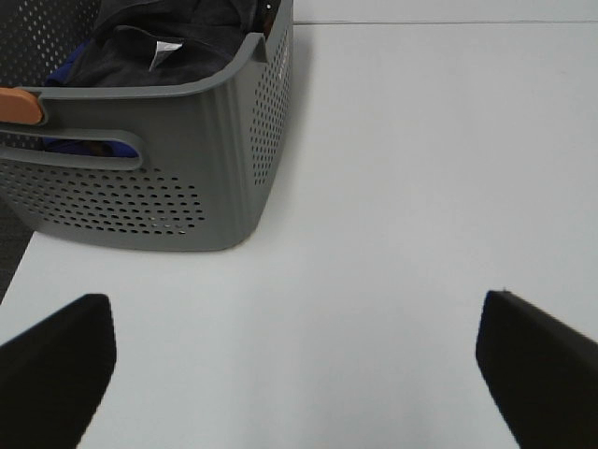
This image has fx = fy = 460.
The distance separating the small white tag @ column 163, row 51 from the fingertips is 0.396 m.
The sideways correction needed to align the end effector with the grey perforated basket @ column 187, row 168 is 0.077 m left.
Only counting the approach direction, the grey perforated basket @ column 187, row 168 is forward of the fingertip plane by 0.221 m.
